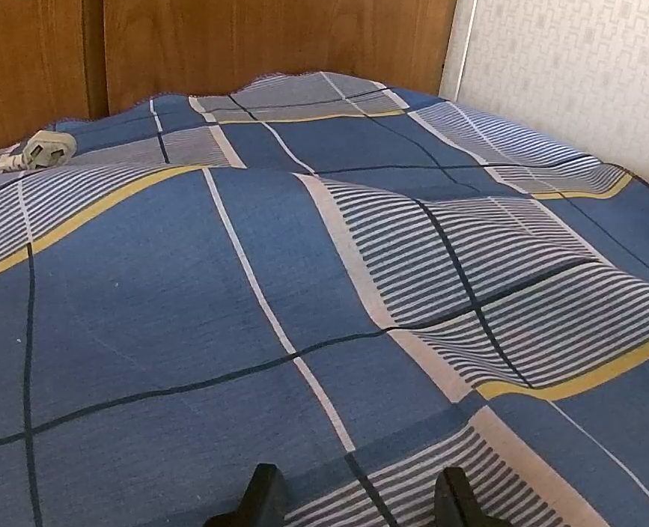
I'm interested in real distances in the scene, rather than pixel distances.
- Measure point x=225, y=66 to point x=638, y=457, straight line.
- 43.8 cm
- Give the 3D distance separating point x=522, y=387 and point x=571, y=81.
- 36.3 cm
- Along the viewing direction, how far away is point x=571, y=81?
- 37.3 cm
